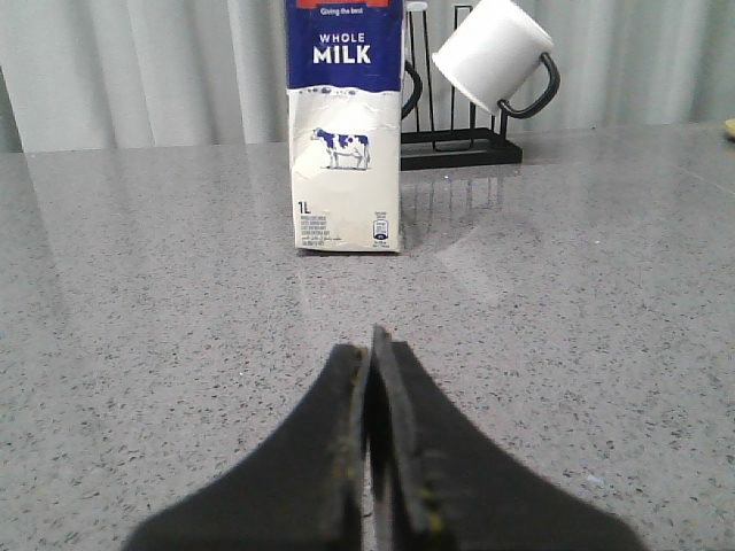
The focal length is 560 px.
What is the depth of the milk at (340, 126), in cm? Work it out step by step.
Real span ≈ 7.1 cm
Edges: (288, 126), (400, 126)
Span in pixels = 400 − 288 = 112 px
Depth = focal length × real span ÷ span in pixels = 560 × 7.1 ÷ 112 = 35.5 cm
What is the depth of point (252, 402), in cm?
25.0
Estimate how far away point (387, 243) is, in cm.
38.8
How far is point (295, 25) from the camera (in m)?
0.339
